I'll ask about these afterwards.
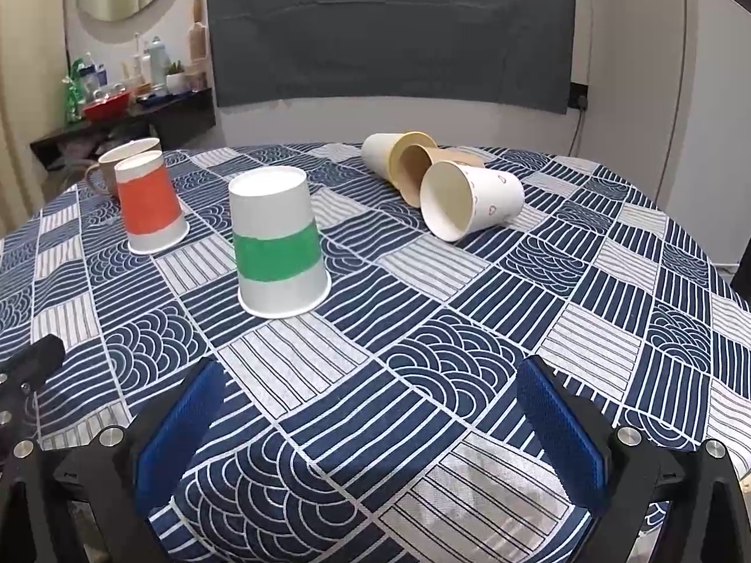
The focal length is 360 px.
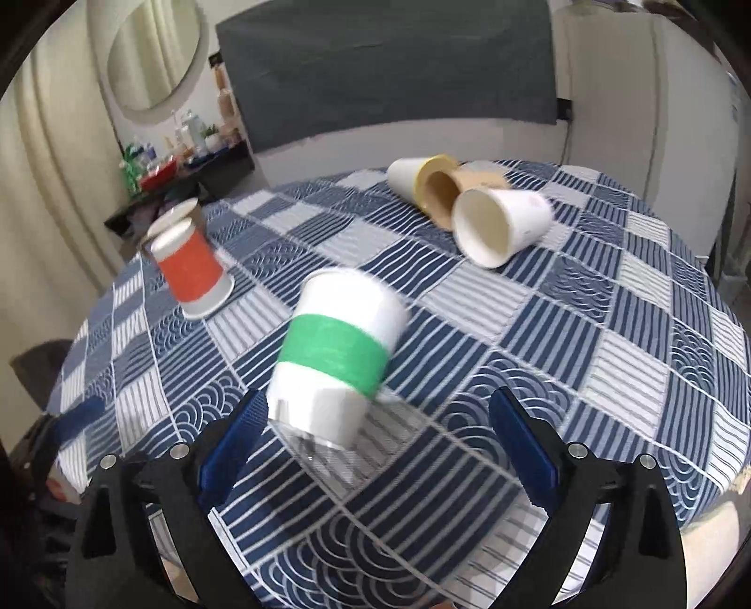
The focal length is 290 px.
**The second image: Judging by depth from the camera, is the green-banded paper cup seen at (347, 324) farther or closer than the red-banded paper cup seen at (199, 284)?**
closer

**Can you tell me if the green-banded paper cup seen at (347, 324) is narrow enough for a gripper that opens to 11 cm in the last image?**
yep

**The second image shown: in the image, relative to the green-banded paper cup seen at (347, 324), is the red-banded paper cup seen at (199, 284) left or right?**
left

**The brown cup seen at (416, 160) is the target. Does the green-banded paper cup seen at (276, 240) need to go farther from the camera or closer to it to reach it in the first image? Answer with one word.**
farther

